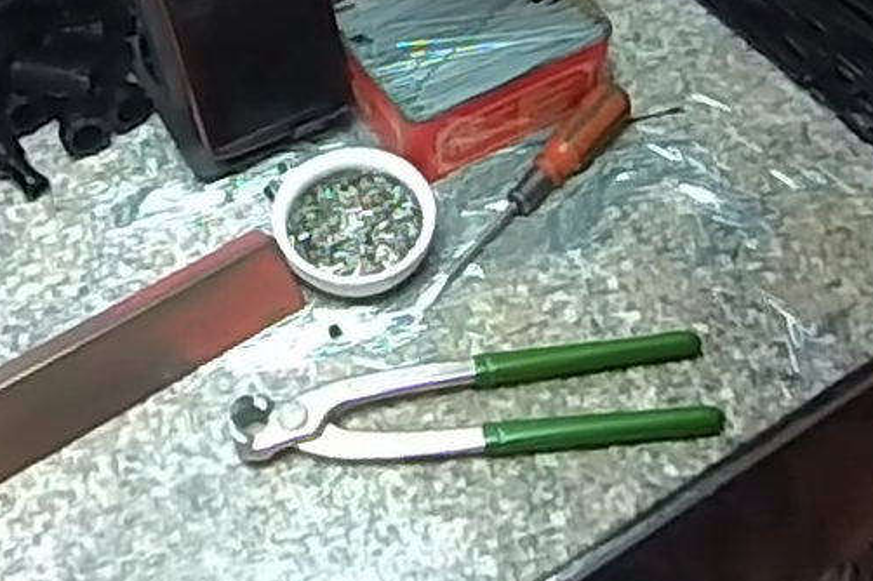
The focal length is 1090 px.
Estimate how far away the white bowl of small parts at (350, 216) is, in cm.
50.7
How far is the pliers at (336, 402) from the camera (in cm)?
45.5
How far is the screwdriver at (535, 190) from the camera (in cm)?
51.6
